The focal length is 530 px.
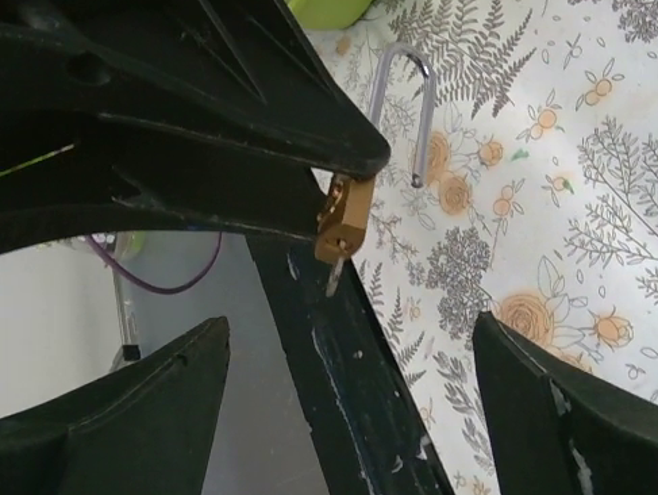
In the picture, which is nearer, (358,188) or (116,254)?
(358,188)

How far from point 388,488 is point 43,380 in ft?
7.460

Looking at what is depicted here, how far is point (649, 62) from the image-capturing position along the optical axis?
27.6 cm

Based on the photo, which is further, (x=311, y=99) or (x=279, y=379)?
(x=279, y=379)

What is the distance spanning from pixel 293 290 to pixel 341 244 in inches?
14.58

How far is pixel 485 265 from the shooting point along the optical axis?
34.7cm

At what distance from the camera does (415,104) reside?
41.7 centimetres

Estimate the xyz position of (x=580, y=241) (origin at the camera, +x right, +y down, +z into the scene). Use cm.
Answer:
(14.4, -0.3, 29.6)

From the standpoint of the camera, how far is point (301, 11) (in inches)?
17.38

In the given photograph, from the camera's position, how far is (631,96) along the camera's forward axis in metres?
0.281

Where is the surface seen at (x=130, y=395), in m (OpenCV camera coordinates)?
(-0.033, 0.025, 0.091)

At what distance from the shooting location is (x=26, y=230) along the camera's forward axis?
161 millimetres

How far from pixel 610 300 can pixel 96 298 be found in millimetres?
2640

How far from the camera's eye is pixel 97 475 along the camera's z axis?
0.251 ft

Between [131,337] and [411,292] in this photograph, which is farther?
[131,337]

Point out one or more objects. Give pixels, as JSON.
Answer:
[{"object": "silver shackle", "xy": [426, 118]}]

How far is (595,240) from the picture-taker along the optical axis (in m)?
0.289

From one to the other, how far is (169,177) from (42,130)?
0.125 ft
